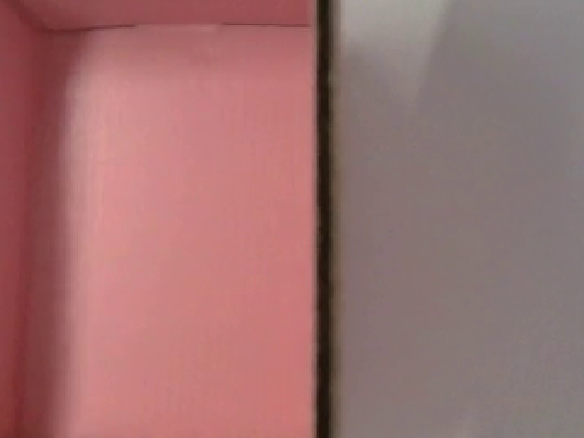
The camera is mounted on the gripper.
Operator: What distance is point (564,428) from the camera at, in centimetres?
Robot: 20.4 centimetres
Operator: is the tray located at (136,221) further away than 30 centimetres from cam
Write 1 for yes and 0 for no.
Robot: 0
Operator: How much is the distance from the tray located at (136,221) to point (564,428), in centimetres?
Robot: 15.0 centimetres
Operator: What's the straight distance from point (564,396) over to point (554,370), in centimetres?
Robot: 0.9 centimetres
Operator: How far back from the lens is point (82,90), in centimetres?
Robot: 21.4 centimetres
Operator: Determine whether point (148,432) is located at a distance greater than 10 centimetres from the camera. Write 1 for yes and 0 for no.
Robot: 1
